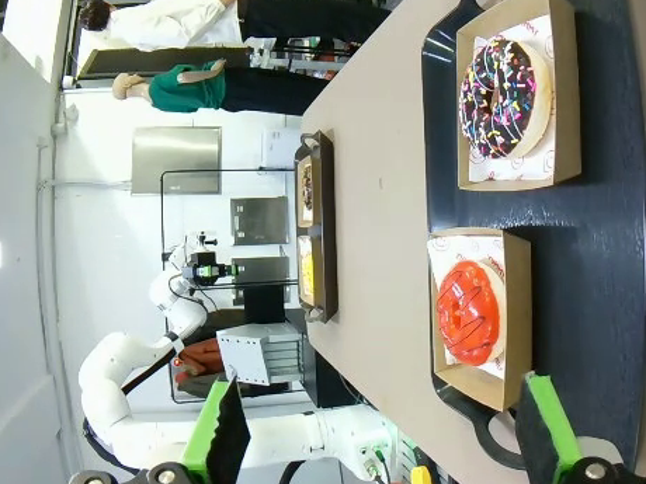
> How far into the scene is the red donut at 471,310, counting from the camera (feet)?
1.4 feet
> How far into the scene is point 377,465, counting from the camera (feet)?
3.5 feet
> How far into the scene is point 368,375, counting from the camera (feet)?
2.7 feet
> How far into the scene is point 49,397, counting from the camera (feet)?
12.0 feet
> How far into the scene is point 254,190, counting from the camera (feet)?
14.7 feet
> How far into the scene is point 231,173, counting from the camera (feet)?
14.6 feet
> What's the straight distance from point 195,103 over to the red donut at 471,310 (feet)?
8.8 feet
